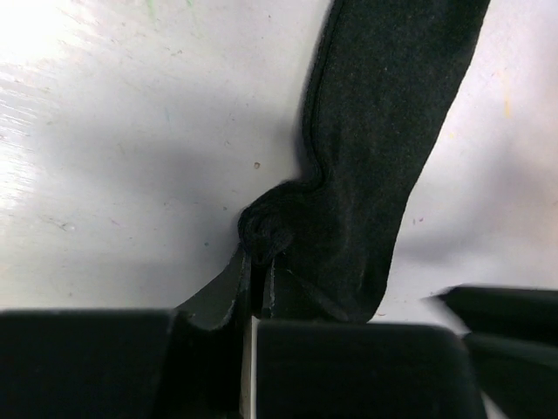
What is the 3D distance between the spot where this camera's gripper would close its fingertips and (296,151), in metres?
0.05

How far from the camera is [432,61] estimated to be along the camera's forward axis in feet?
0.58

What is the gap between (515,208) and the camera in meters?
0.27

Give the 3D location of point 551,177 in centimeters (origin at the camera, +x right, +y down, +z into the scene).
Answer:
(22.8, -2.8, 28.1)

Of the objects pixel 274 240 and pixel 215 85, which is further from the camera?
pixel 274 240

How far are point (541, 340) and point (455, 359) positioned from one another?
0.14 meters

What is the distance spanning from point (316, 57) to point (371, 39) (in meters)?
0.03

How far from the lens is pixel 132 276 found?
0.446ft

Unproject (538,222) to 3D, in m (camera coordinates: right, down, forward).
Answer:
(0.229, 0.009, 0.296)

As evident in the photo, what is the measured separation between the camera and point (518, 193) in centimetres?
26.3

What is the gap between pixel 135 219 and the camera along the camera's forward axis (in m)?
0.13

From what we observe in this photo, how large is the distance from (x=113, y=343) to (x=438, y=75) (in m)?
0.20

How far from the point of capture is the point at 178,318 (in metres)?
0.04

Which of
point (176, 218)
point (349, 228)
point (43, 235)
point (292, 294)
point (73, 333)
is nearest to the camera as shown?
point (73, 333)

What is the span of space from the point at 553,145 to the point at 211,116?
0.28 meters

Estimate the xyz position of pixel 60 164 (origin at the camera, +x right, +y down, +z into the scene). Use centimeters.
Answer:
(-7.2, -1.6, 11.2)

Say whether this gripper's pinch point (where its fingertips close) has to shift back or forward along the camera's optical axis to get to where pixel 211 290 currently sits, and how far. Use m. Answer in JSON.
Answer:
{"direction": "back", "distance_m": 0.057}

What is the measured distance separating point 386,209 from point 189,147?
0.381ft

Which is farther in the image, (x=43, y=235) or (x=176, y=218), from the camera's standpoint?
(x=176, y=218)

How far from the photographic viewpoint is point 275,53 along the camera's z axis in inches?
5.33

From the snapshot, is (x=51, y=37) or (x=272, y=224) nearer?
(x=51, y=37)

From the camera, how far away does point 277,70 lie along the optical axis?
138mm

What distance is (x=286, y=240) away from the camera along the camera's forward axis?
16.0 cm

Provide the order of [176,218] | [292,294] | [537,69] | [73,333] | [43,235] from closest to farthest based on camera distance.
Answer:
[73,333]
[292,294]
[43,235]
[176,218]
[537,69]

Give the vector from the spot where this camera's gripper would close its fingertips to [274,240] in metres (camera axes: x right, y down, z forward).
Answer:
(0.004, -0.005, 0.005)

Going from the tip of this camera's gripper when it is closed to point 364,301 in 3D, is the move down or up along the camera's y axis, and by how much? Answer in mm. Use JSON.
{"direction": "down", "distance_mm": 36}

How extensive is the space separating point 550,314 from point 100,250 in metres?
0.17
